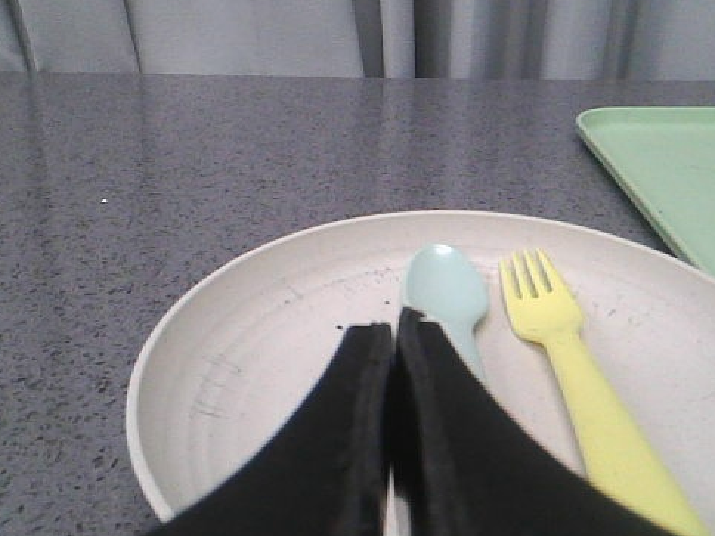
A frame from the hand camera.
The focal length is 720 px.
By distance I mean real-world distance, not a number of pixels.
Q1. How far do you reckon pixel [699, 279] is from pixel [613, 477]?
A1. The distance separating pixel [699, 279] and pixel [613, 477] is roughly 9.7 centimetres.

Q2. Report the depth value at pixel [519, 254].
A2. Relative to the camera, pixel [519, 254] sits at a depth of 30.0 centimetres.

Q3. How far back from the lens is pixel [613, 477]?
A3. Pixel [613, 477] sits 19.4 centimetres from the camera.

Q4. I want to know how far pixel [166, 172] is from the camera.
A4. Along the camera's viewing axis, pixel [166, 172] is 42.7 centimetres out.

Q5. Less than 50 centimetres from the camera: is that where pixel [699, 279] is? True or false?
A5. true

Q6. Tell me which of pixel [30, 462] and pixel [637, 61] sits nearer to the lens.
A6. Of pixel [30, 462] and pixel [637, 61], nearest the camera position is pixel [30, 462].

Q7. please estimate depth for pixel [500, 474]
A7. Pixel [500, 474] sits 7.5 centimetres from the camera.

